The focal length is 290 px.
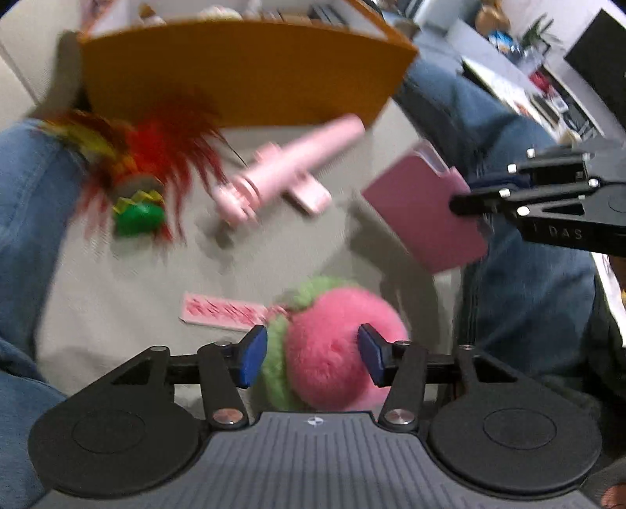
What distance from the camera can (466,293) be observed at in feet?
0.86

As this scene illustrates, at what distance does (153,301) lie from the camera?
18.0cm

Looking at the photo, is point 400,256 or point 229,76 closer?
point 229,76

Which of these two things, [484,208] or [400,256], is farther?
[400,256]

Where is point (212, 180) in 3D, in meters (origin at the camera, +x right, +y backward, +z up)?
(-0.084, -0.227, 0.068)

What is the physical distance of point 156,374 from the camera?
0.242ft

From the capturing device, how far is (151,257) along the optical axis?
19.1 centimetres

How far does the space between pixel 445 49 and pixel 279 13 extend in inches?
95.06

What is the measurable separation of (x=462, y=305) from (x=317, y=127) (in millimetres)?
235

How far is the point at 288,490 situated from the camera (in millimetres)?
39

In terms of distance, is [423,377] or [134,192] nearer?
[423,377]

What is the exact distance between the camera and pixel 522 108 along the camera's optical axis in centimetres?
60.4

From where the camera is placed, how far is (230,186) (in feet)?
0.61

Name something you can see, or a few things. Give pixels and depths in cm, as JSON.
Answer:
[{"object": "pink stick", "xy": [289, 165], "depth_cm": 21.1}, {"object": "sofa seat", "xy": [117, 282], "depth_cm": 17.7}]

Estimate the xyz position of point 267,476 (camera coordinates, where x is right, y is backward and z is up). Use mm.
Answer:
(-8, -42, -39)

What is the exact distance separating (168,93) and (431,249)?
0.25 m

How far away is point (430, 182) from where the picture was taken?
19.0 centimetres

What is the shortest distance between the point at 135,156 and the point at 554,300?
0.34 m
